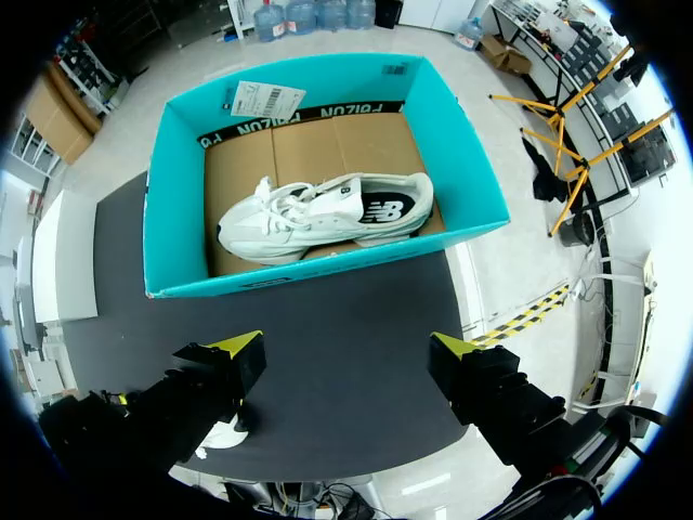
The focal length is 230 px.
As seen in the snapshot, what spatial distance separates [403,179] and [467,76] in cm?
217.4

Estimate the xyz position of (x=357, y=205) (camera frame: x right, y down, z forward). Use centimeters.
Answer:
(1.0, -5.1, 23.1)

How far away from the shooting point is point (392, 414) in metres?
0.31

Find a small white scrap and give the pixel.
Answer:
[225, 436]

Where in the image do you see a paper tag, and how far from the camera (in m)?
(269, 100), 0.288 m

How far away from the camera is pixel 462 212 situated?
29.4 cm

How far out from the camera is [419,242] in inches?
7.64

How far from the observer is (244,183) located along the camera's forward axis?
34.4 cm

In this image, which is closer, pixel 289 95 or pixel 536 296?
pixel 289 95

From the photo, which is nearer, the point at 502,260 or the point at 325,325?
the point at 325,325

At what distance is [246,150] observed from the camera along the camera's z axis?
0.35 metres

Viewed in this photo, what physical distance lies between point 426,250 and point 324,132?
0.27m

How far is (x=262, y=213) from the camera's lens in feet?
0.87

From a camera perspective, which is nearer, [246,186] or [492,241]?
[246,186]

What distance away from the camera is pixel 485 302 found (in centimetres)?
113.7

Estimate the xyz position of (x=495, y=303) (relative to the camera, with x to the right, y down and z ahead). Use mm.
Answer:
(874, 287, 1139)

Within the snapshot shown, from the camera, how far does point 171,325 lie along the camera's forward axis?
0.31m

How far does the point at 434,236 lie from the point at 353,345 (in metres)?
0.21
